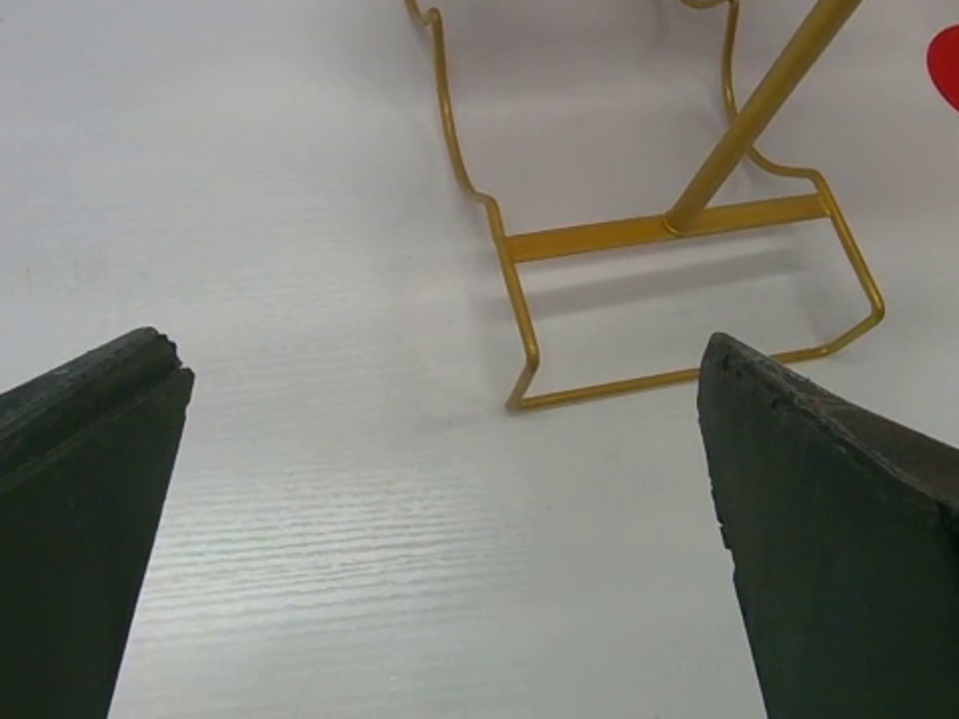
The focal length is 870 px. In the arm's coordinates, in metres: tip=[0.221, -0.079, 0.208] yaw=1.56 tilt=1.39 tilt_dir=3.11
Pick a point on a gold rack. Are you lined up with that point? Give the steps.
Gold rack: at (697, 219)
Where the gripper would land if it went straight down: (388, 549)
Gap right in the picture ≈ 0.117 m
Gap up in the picture ≈ 0.124 m
Picture right, in the arm's axes = (cos(yaw), sin(yaw)) = (cos(1.56), sin(1.56)) = (0.011, 1.000)
Picture up, in the arm's axes = (-sin(yaw), cos(yaw)) = (-1.000, 0.011)
Move = gap right * picture right + gap up * picture up = 0.117 * (0.011, 1.000) + 0.124 * (-1.000, 0.011) = (-0.123, 0.118) m
Target = tip + move = (0.221, -0.079) + (-0.123, 0.118) = (0.098, 0.039) m
Distance to move = sqrt((-0.123)^2 + 0.118^2) = 0.170 m
Lined up (within 0.02 m)? 0.170 >= 0.02, so no
